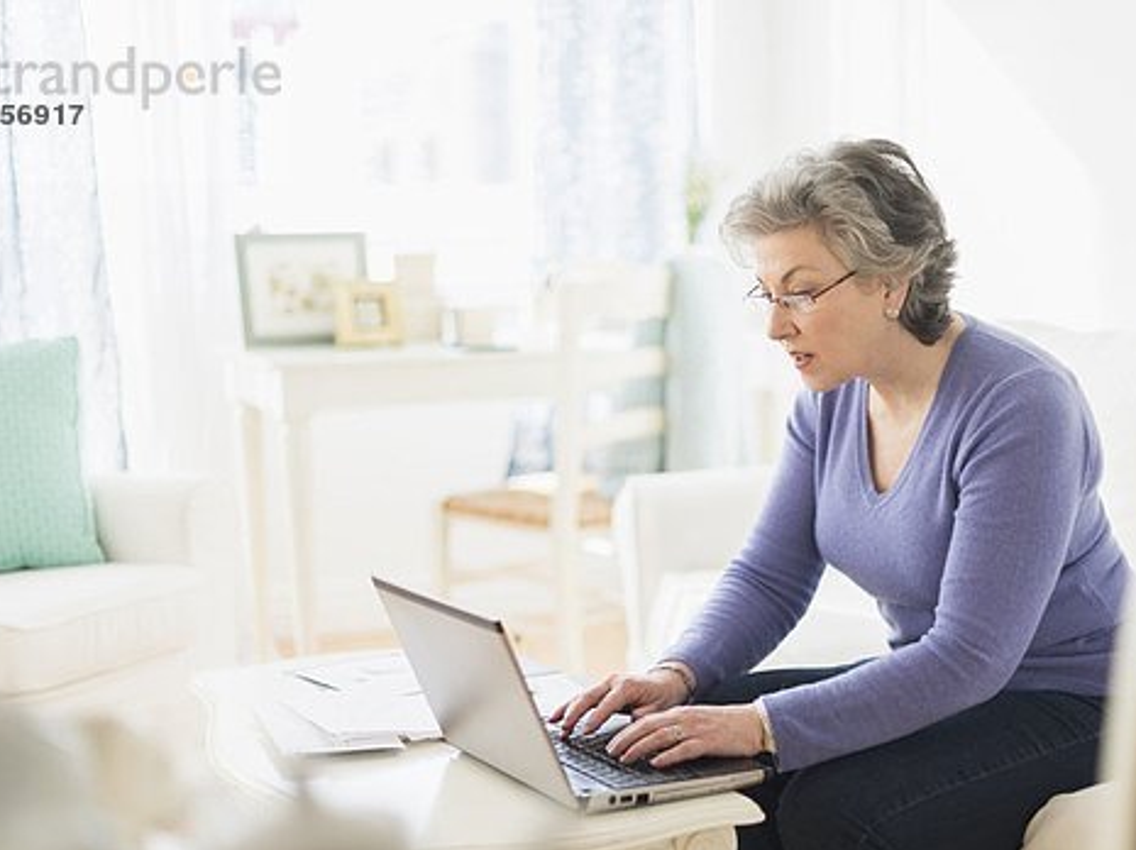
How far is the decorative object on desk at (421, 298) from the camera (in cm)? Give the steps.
Endpoints: (412, 253), (425, 343)
True size ≈ 18.9 cm
Apparent size = √((425 − 412)² + (343 − 253)²) = 91 px
Focal length ≈ 1980 px
Distance = focal length × true size / apparent size = 1980 × 18.9 / 91 = 411.2 cm
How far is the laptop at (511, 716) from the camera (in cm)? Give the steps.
Endpoints: (371, 581), (761, 784)
True size ≈ 41.0 cm
Apparent size = √((761 − 371)² + (784 − 581)²) = 440 px
Distance = focal length × true size / apparent size = 1980 × 41.0 / 440 = 184.5 cm
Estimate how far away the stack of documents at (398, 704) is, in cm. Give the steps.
Endpoints: (254, 710), (574, 686)
True size ≈ 34.0 cm
Apparent size = √((574 − 254)² + (710 − 686)²) = 321 px
Distance = focal length × true size / apparent size = 1980 × 34.0 / 321 = 209.7 cm
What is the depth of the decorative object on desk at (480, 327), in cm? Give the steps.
Endpoints: (450, 326), (519, 326)
True size ≈ 13.7 cm
Apparent size = 519 − 450 = 69 px
Distance = focal length × true size / apparent size = 1980 × 13.7 / 69 = 393.1 cm
